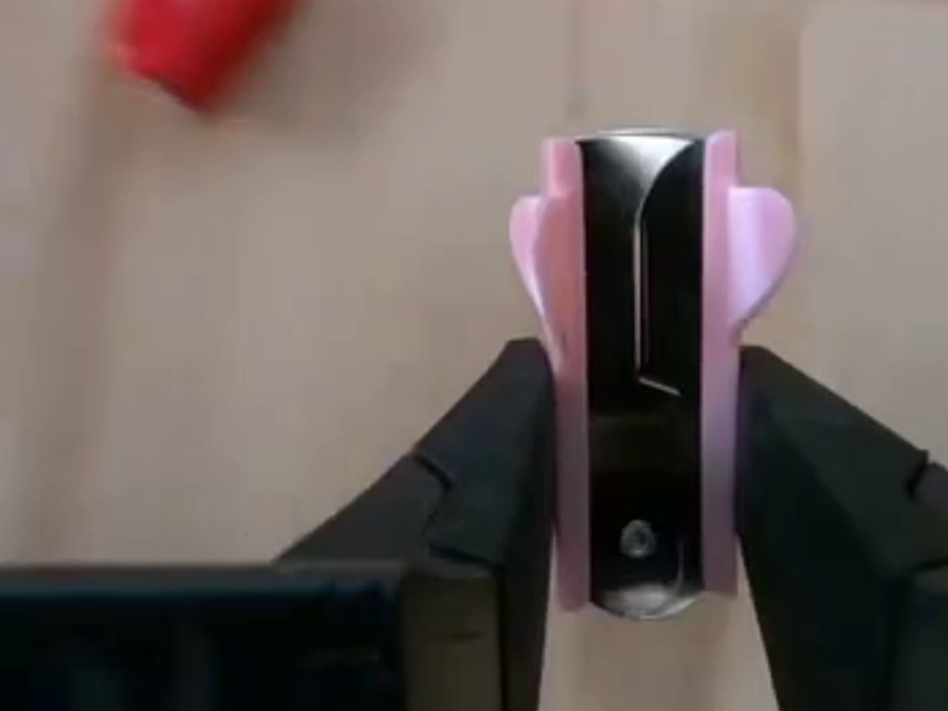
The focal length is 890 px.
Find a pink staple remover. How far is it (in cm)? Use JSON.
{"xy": [652, 246], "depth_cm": 9.6}
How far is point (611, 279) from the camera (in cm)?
9.6
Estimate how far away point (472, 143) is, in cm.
16.0
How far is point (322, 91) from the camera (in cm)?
15.9
